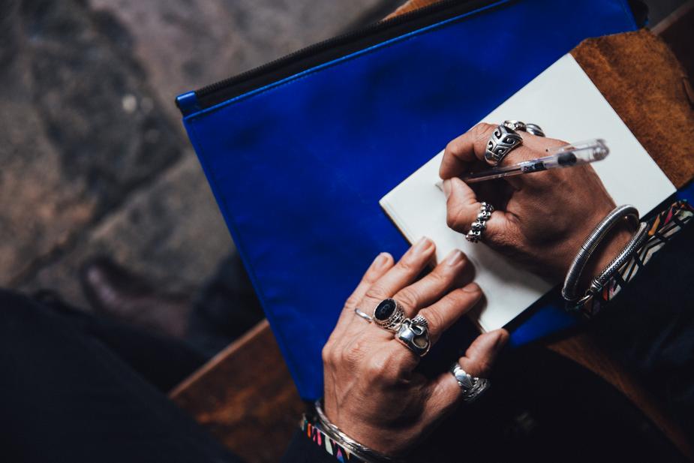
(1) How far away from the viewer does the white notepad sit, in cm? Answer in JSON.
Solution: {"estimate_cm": 43.1}
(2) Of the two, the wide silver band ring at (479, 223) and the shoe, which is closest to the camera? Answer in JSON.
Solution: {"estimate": "wide silver band ring"}
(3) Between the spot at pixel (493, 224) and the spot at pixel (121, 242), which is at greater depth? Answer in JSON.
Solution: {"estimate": "spot at pixel (121, 242)"}
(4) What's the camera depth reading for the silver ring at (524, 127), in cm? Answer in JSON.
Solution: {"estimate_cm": 41.1}
